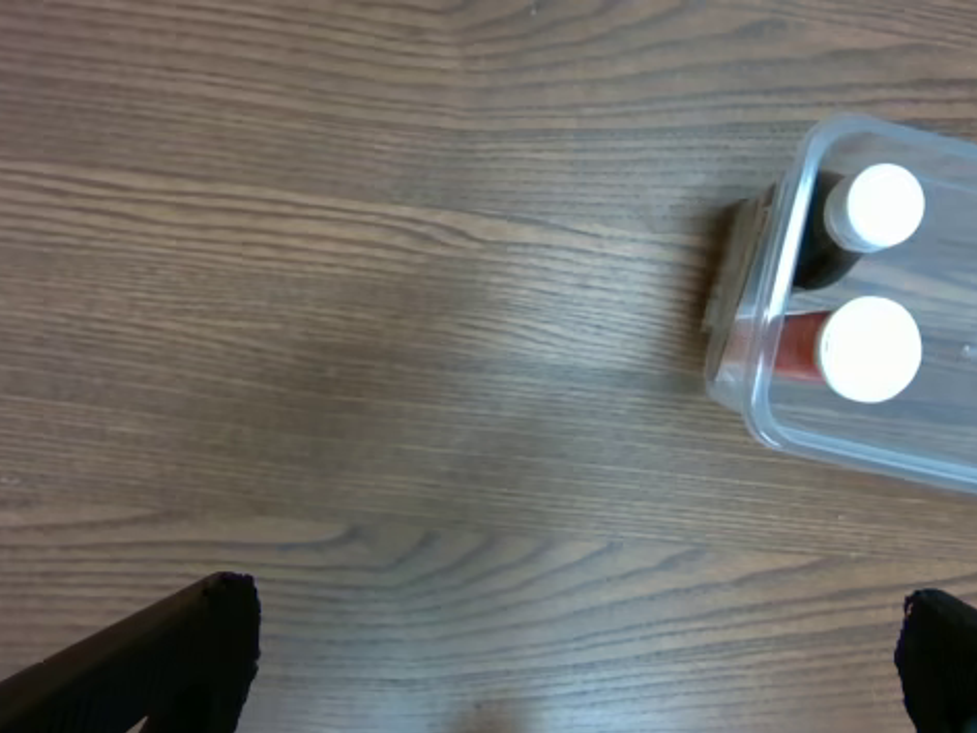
How far do the fingertips need to slide left or right to match up with the white ribbed cap near (874, 203)? Give it in centimeters.
=> 10.6 cm to the right.
How far ahead along the tool axis is the white ribbed cap near (874, 203) from the TCP? Give it in centimeters.
=> Roughly 17.0 cm ahead of the tips.
